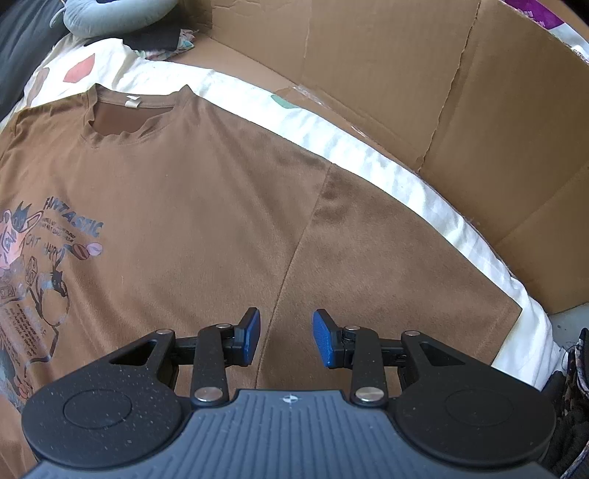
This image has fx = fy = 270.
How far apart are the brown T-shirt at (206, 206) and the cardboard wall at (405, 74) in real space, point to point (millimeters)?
218
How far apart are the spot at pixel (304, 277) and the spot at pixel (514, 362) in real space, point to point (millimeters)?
192
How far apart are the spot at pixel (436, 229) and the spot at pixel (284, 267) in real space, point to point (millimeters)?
132
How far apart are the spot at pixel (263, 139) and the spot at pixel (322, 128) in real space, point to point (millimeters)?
65
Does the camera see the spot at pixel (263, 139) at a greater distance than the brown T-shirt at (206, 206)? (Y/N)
Y
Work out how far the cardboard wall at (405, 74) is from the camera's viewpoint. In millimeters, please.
201
